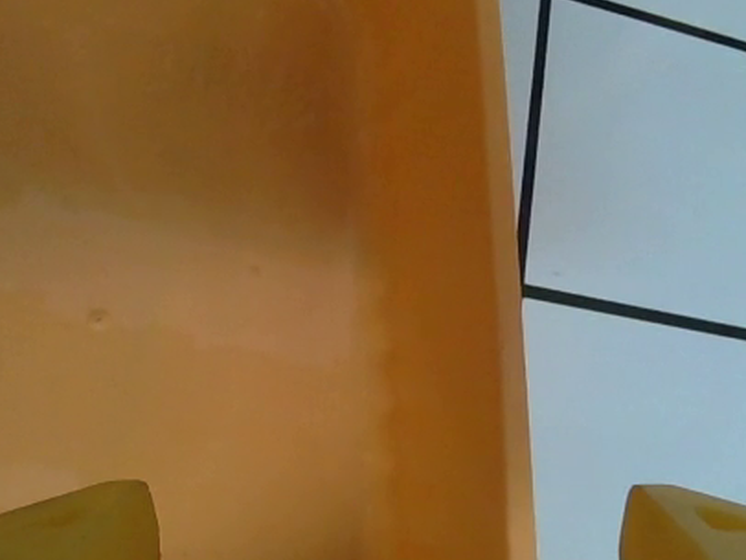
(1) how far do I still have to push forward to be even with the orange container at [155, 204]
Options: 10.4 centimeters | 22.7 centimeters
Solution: 10.4 centimeters
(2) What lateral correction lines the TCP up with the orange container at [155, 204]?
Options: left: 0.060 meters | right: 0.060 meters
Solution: left: 0.060 meters
